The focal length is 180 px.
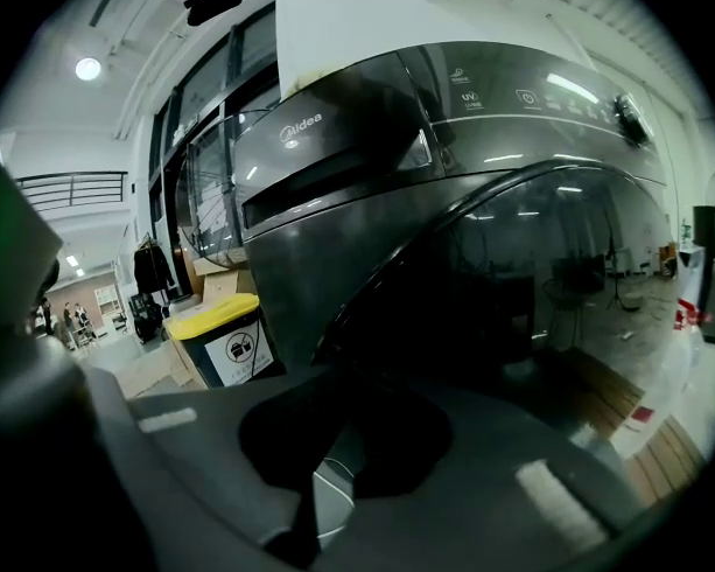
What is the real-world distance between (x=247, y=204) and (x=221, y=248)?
197.4 cm

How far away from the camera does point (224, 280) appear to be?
1007 mm

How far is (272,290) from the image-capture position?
7.01 inches

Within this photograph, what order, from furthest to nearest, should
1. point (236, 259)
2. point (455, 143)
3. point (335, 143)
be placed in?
point (236, 259)
point (335, 143)
point (455, 143)

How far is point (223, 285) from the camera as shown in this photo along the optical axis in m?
1.016

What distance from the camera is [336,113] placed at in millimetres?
106

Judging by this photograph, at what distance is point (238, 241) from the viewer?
4.794ft

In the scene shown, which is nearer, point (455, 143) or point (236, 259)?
point (455, 143)

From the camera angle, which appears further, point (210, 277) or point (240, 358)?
point (210, 277)

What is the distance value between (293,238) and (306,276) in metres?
0.036

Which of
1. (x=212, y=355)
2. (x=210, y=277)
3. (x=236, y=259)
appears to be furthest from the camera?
(x=210, y=277)

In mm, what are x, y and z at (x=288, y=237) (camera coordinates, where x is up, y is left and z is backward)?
(45, 64, -154)

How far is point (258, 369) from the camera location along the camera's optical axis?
0.644m

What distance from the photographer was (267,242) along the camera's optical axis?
0.165 metres

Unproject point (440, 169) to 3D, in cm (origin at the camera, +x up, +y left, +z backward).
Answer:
(7.9, -5.7, -10.1)

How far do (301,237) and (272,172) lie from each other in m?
0.072

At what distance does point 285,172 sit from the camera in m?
0.133

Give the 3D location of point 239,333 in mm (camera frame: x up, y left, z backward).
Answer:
(-182, 442, -583)

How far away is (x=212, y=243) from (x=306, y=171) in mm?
2183

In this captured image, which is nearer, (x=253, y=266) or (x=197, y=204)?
(x=253, y=266)

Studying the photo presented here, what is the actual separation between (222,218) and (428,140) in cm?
205.8

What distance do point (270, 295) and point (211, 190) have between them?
2.179 m

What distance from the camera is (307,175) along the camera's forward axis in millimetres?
135
